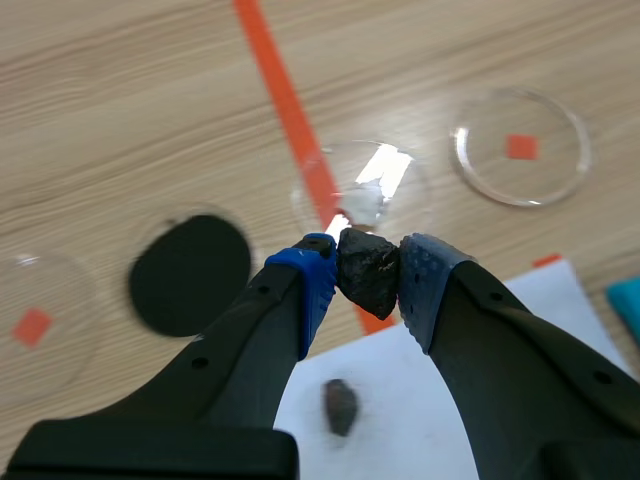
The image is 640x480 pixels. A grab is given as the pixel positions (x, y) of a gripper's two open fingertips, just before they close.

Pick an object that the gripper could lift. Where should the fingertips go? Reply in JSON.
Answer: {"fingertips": [[306, 408], [375, 401]]}

